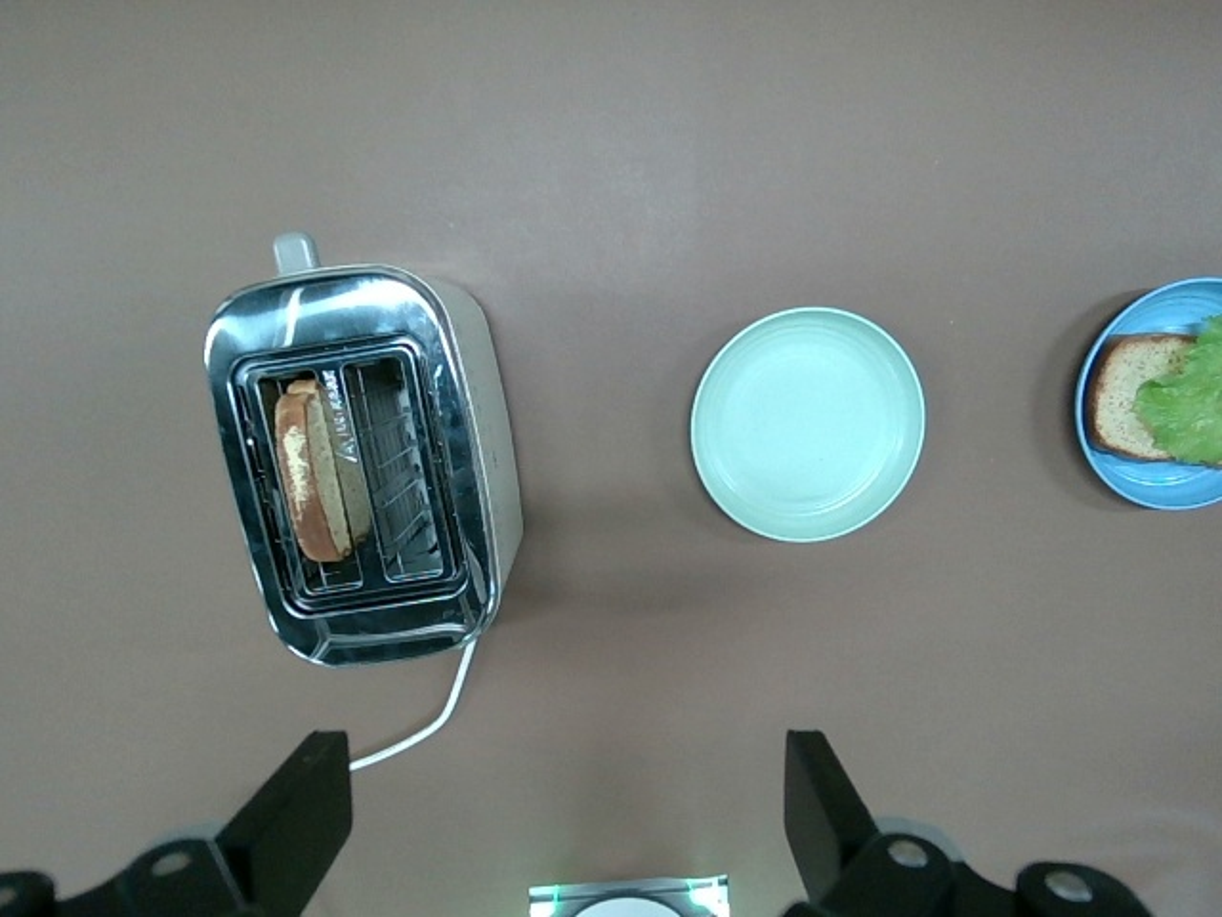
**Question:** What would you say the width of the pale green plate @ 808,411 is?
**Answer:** approximately 19.6 centimetres

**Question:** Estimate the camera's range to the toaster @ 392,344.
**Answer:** approximately 43.6 centimetres

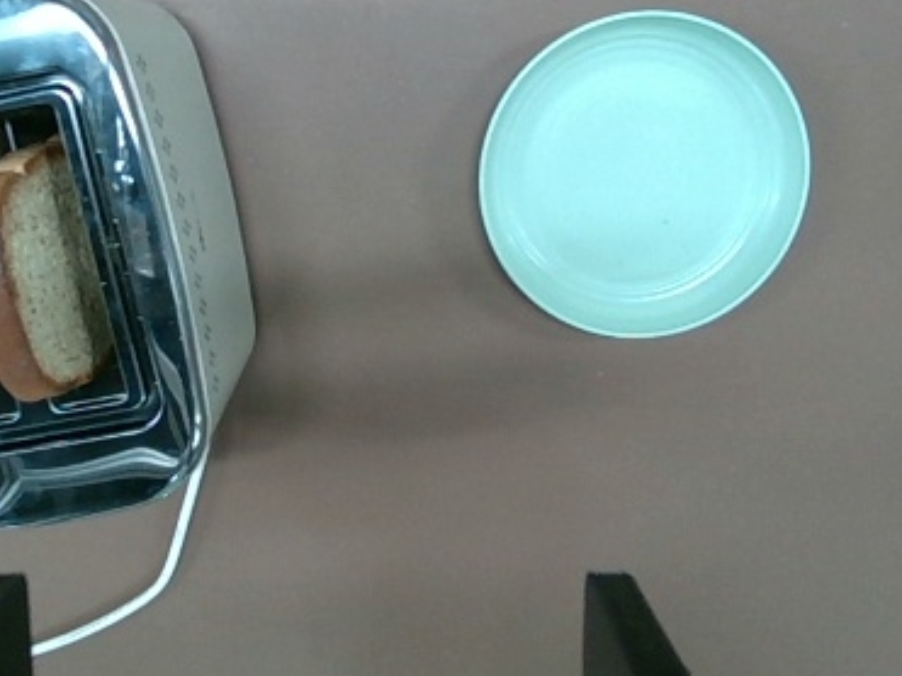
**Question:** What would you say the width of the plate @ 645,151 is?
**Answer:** approximately 19.7 centimetres

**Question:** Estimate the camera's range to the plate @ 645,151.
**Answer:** approximately 57.7 centimetres

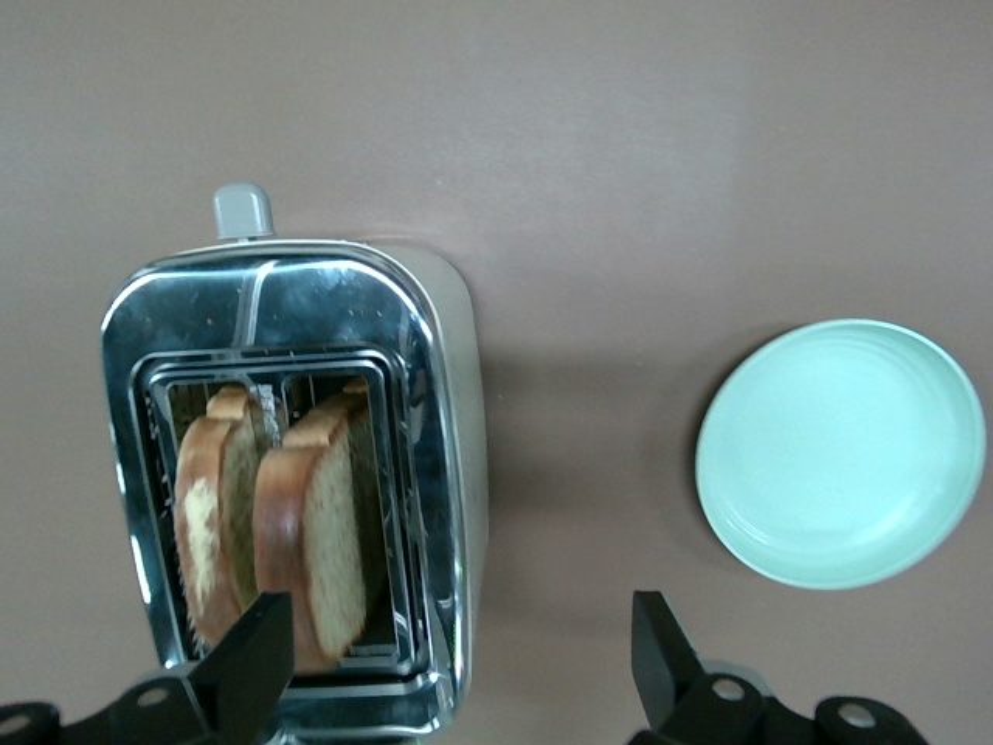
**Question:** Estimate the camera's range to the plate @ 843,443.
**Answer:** approximately 43.4 centimetres

